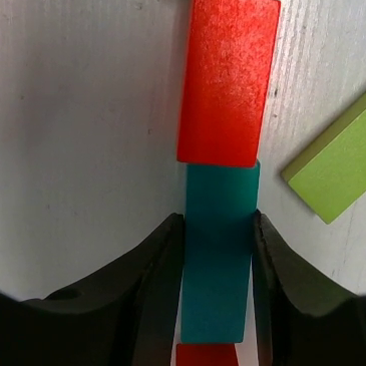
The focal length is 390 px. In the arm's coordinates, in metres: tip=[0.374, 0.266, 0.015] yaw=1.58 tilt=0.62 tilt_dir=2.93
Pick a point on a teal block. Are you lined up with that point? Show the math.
Teal block: at (216, 265)
Where the gripper would land if lowered straight down: (218, 223)
Gap right in the picture ≈ -0.001 m
Gap up in the picture ≈ -0.014 m
Picture right, in the arm's axes = (cos(yaw), sin(yaw)) = (cos(1.58), sin(1.58)) = (-0.009, 1.000)
Picture up, in the arm's axes = (-sin(yaw), cos(yaw)) = (-1.000, -0.009)
Move = gap right × picture right + gap up × picture up = -0.001 × (-0.009, 1.000) + (-0.014) × (-1.000, -0.009) = (0.014, -0.001) m
Goal = tip + move = (0.374, 0.266) + (0.014, -0.001) = (0.388, 0.265) m
Length of the move = √(0.014² + (-0.001)²) = 0.014 m
Lined up (within 0.02 m)? 0.014 < 0.02, so yes
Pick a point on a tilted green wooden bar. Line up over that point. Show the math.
Tilted green wooden bar: at (355, 152)
Where the gripper would land if lowered straight down: (218, 223)
Gap right in the picture ≈ 0.048 m
Gap up in the picture ≈ 0.028 m
Picture right, in the arm's axes = (cos(yaw), sin(yaw)) = (cos(1.58), sin(1.58)) = (-0.009, 1.000)
Picture up, in the arm's axes = (-sin(yaw), cos(yaw)) = (-1.000, -0.009)
Move = gap right × picture right + gap up × picture up = 0.048 × (-0.009, 1.000) + 0.028 × (-1.000, -0.009) = (-0.028, 0.048) m
Goal = tip + move = (0.374, 0.266) + (-0.028, 0.048) = (0.346, 0.314) m
Length of the move = √((-0.028)² + 0.048²) = 0.056 m
Lined up before the move (within 0.02 m)? 0.056 ≥ 0.02, so no
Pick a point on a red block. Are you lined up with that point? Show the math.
Red block: at (227, 73)
Where the gripper would land if lowered straight down: (218, 223)
Gap right in the picture ≈ 0.001 m
Gap up in the picture ≈ 0.055 m
Picture right, in the arm's axes = (cos(yaw), sin(yaw)) = (cos(1.58), sin(1.58)) = (-0.009, 1.000)
Picture up, in the arm's axes = (-sin(yaw), cos(yaw)) = (-1.000, -0.009)
Move = gap right × picture right + gap up × picture up = 0.001 × (-0.009, 1.000) + 0.055 × (-1.000, -0.009) = (-0.055, 0.001) m
Goal = tip + move = (0.374, 0.266) + (-0.055, 0.001) = (0.319, 0.267) m
Length of the move = √((-0.055)² + 0.001²) = 0.055 m
Lined up (within 0.02 m)? 0.055 ≥ 0.02, so no
